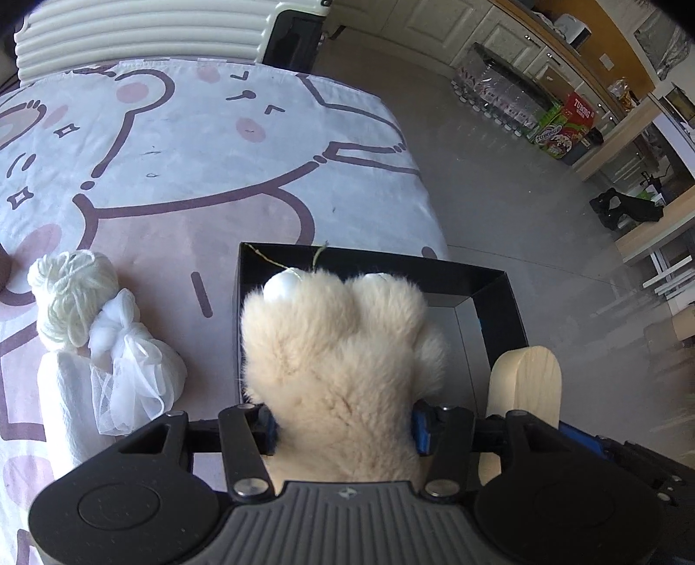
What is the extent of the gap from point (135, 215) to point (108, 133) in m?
0.136

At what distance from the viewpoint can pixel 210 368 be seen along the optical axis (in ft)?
0.638

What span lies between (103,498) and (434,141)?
955 mm

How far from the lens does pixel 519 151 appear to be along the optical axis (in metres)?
1.066

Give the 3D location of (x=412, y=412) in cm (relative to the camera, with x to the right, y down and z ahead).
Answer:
(2.4, 3.5, 11.1)

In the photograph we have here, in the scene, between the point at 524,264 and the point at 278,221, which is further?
the point at 524,264

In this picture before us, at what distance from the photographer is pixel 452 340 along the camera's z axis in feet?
0.899

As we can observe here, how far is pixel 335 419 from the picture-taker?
0.331ft

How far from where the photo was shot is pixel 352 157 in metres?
0.329

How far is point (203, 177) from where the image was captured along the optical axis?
0.248 metres

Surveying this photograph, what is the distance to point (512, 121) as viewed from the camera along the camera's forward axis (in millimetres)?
1068

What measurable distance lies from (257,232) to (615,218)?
180.2cm

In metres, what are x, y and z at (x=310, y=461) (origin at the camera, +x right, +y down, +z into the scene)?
(-0.012, 0.047, 0.097)

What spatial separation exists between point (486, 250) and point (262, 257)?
2.014 feet

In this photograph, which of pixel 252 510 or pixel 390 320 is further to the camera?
pixel 390 320

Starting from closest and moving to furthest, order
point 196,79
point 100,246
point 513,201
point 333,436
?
1. point 333,436
2. point 100,246
3. point 196,79
4. point 513,201

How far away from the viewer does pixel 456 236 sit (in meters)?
0.631

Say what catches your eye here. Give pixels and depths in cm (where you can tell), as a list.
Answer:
- open black box (491, 278): 23.9 cm
- cream plush paw (335, 348): 11.0 cm
- folded white cloth (65, 413)
